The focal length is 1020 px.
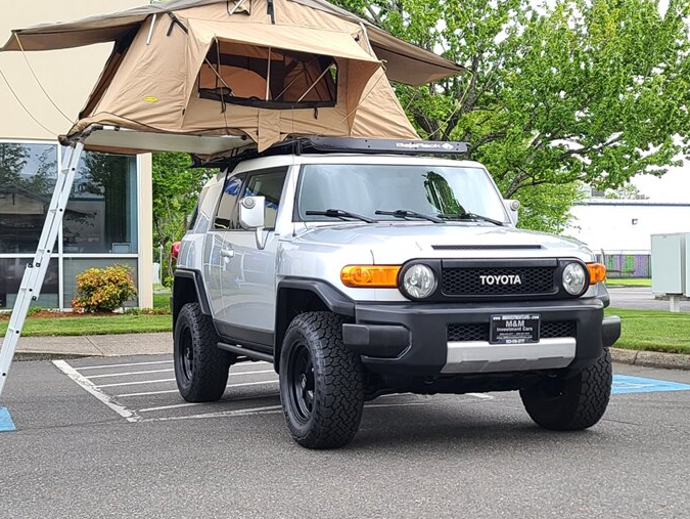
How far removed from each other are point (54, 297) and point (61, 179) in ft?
39.9

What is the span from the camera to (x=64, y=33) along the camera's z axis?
30.6ft

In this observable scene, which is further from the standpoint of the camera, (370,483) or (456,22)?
(456,22)

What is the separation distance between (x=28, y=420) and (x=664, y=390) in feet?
19.1

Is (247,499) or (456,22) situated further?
(456,22)

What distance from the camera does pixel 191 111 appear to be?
8637 mm

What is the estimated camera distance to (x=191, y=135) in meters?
8.74

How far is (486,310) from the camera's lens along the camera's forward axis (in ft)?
20.8

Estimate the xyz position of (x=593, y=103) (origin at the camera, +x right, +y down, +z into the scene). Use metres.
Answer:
(5.22, -3.27, 21.33)

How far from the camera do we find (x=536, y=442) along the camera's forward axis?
6947mm

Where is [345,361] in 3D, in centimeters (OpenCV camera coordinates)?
(0, 65, 649)

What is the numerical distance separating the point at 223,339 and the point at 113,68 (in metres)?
2.92

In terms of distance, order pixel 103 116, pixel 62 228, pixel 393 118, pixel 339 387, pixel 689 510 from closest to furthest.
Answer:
pixel 689 510 → pixel 339 387 → pixel 103 116 → pixel 393 118 → pixel 62 228

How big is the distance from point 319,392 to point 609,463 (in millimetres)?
1836

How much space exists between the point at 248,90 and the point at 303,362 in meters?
3.28

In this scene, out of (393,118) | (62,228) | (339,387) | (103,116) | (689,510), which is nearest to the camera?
(689,510)

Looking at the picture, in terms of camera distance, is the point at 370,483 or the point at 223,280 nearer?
the point at 370,483

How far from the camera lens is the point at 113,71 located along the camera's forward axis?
9.73m

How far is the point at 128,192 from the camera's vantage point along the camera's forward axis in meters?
20.5

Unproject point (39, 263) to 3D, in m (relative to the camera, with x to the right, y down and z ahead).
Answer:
(-2.43, 0.03, 8.10)

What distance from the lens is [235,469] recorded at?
6.25 m

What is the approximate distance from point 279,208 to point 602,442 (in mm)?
2906

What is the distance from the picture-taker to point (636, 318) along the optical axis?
1794cm
